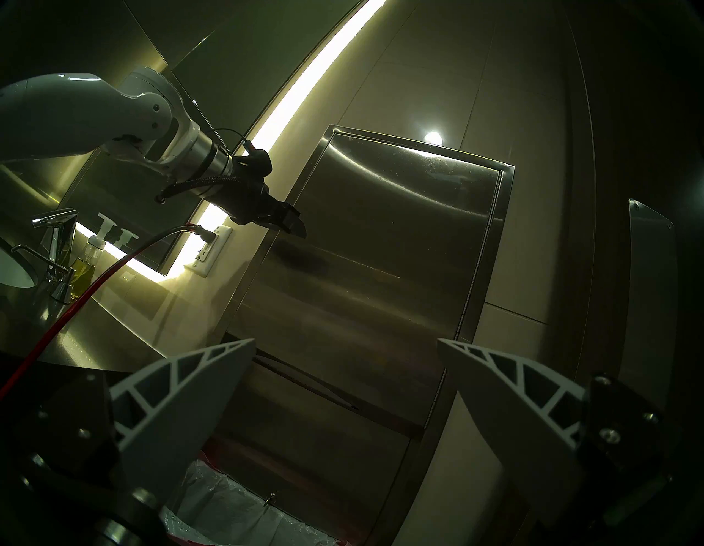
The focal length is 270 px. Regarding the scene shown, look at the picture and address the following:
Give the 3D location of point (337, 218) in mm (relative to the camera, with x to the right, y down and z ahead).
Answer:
(-21, -107, 540)

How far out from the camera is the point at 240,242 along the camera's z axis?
0.57 meters

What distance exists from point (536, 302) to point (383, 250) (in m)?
0.28

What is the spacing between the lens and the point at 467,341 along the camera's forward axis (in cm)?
42.3

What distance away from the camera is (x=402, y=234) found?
0.51m

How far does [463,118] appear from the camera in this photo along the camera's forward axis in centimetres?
59.1

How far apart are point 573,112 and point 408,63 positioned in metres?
0.46

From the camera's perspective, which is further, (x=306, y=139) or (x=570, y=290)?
(x=306, y=139)

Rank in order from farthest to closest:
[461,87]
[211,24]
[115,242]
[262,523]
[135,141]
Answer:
[211,24] → [461,87] → [115,242] → [262,523] → [135,141]

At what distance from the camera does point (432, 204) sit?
20.40 inches

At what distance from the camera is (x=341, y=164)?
58.6 cm

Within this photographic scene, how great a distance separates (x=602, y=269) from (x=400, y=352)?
0.36m

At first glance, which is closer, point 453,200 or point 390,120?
point 453,200

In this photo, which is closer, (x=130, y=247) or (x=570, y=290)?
(x=570, y=290)

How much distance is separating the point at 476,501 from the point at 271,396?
1.226 ft

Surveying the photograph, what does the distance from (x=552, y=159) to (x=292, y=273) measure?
1.997ft

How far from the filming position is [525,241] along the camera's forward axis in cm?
46.9

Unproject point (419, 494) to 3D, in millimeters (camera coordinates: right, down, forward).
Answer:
(111, 345, 363)

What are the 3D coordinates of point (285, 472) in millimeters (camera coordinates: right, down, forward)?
(-110, 356, 430)

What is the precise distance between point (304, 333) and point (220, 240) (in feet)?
0.93

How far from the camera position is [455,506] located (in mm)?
347

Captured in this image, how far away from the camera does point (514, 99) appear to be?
1.939ft

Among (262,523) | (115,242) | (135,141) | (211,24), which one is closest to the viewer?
(135,141)
